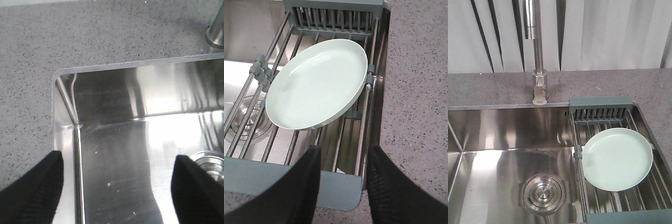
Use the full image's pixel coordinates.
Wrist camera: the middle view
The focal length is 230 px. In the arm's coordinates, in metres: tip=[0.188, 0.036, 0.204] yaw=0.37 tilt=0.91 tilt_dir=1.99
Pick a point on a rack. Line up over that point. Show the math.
Rack: pixel (243, 175)
Going straight down, the gripper lands at: (349, 199)
Gap right in the picture ≈ -0.113 m
Gap up in the picture ≈ 0.026 m
Picture right, in the arm's axes = (cos(yaw), sin(yaw)) = (cos(0.37), sin(0.37)) = (0.932, 0.362)
Picture up, in the arm's axes = (-sin(yaw), cos(yaw)) = (-0.362, 0.932)
Move = gap right · picture right + gap up · picture up = -0.113 · (0.932, 0.362) + 0.026 · (-0.362, 0.932) = (-0.115, -0.017) m
Goal = tip + move = (0.188, 0.036) + (-0.115, -0.017) = (0.073, 0.019) m
Length of the move = √((-0.115)² + (-0.017)²) = 0.116 m
Lined up before the move (within 0.02 m)? 0.116 ≥ 0.02, so no
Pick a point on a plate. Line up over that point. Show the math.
Plate: pixel (317, 84)
Going straight down, the gripper lands at: (349, 199)
Gap right in the picture ≈ -0.052 m
Gap up in the picture ≈ 0.187 m
Picture right, in the arm's axes = (cos(yaw), sin(yaw)) = (cos(0.37), sin(0.37)) = (0.932, 0.362)
Picture up, in the arm's axes = (-sin(yaw), cos(yaw)) = (-0.362, 0.932)
Move = gap right · picture right + gap up · picture up = -0.052 · (0.932, 0.362) + 0.187 · (-0.362, 0.932) = (-0.116, 0.155) m
Goal = tip + move = (0.188, 0.036) + (-0.116, 0.155) = (0.072, 0.191) m
Length of the move = √((-0.116)² + 0.155²) = 0.194 m
Lined up before the move (within 0.02 m)? 0.194 ≥ 0.02, so no
